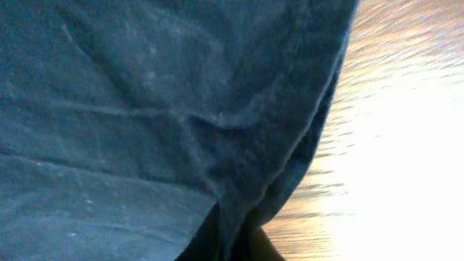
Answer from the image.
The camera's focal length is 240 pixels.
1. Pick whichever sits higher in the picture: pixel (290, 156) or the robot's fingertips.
Pixel (290, 156)
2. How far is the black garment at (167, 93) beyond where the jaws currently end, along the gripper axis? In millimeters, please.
24 mm
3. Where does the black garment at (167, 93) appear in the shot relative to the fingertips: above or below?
Above
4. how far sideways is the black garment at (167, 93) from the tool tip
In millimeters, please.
Left by 26 mm
